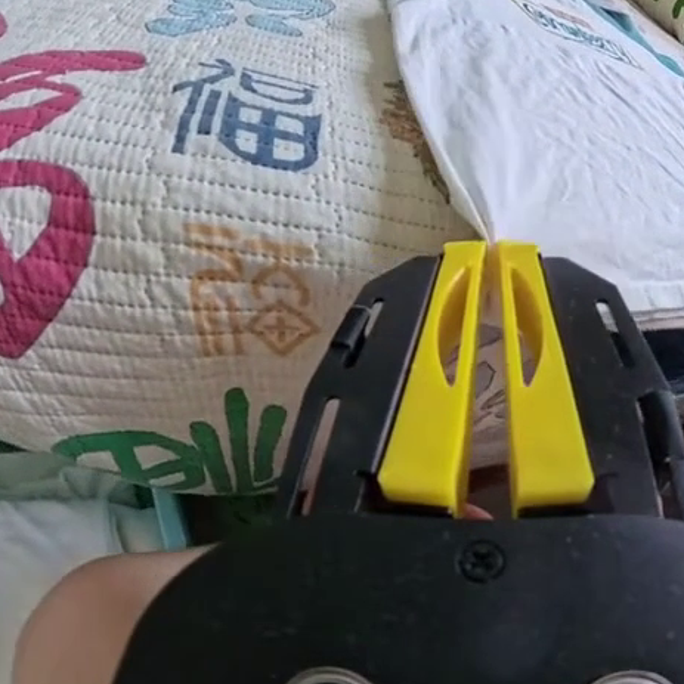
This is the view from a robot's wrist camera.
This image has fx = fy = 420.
Work out whether the spot at (325, 117) or the spot at (655, 175) is the more distant one. Reply in plain English.
The farther one is the spot at (655, 175).
Depth of the spot at (219, 49) minus depth of the spot at (216, 173) in cm? Reply in plain English.
by 6.9 cm
depth of the spot at (587, 157)
(Unit: cm) Reply in plain English.
36.0 cm, roughly.
What's the distance from my viewpoint to the spot at (201, 501) in cm? Reply in plain English.
It's roughly 49.1 cm from the lens.
Guess how far the spot at (285, 346) is from the lens. (Unit: cm) Reply in plain English.
Close to 31.3 cm.
